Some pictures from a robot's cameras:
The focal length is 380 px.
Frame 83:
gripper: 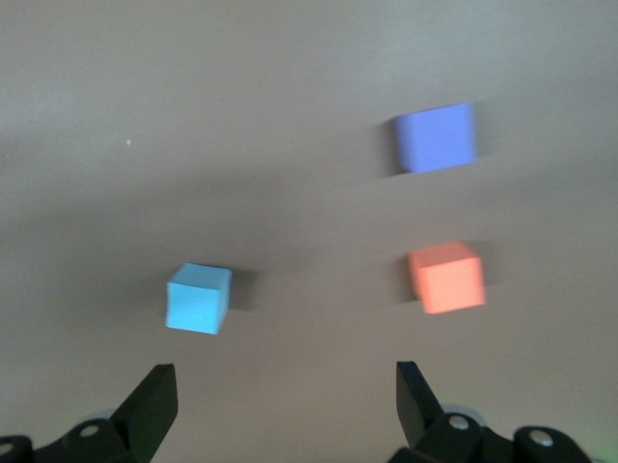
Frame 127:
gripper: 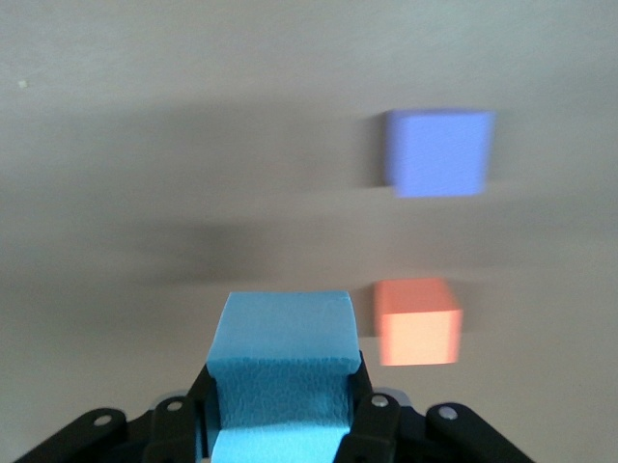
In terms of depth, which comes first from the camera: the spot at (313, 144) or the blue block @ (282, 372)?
The blue block @ (282, 372)
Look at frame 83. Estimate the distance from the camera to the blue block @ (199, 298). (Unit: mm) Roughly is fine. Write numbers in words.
Four hundred thirty-three millimetres
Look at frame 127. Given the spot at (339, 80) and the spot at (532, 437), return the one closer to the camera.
The spot at (339, 80)
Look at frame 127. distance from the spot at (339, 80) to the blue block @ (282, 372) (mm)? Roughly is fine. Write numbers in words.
Two hundred forty-nine millimetres
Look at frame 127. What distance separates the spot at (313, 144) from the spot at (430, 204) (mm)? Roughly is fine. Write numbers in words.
One hundred twenty-two millimetres
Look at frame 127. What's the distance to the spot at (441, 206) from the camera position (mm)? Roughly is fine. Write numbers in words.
Three hundred forty-eight millimetres
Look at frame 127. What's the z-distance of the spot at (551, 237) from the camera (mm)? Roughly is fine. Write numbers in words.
Three hundred fifty-seven millimetres
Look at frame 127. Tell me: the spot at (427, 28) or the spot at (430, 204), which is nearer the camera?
The spot at (427, 28)
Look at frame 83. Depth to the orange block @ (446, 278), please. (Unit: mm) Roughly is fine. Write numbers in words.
Four hundred twenty-four millimetres
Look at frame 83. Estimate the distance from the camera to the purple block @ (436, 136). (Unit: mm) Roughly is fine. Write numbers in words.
Three hundred seventy-three millimetres
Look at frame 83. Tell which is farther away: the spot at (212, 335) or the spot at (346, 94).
The spot at (212, 335)
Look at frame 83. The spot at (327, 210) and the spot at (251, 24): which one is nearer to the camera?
The spot at (251, 24)
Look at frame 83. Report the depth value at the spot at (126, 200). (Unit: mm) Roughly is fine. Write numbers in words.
Four hundred sixty-two millimetres
